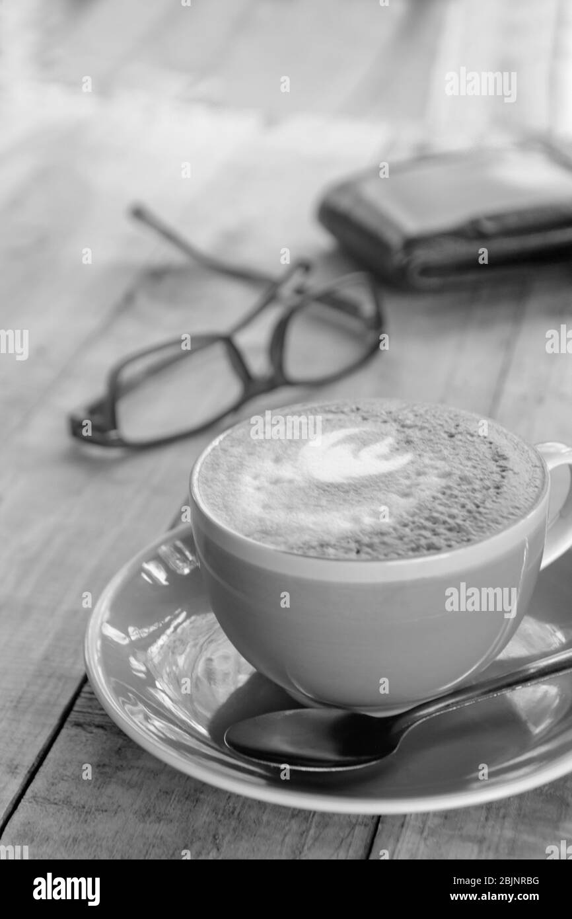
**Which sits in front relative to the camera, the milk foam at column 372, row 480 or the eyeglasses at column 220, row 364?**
That's the milk foam.

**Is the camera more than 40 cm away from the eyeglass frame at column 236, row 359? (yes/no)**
yes

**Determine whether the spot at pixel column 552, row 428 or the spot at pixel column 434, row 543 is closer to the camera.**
Looks like the spot at pixel column 434, row 543.

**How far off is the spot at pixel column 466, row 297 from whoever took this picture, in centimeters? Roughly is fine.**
Estimated at 66 cm.

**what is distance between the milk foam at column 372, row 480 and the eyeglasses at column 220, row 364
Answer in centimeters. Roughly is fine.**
Around 22 cm.

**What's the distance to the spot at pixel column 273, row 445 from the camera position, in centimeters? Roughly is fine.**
Looks like 43 cm.

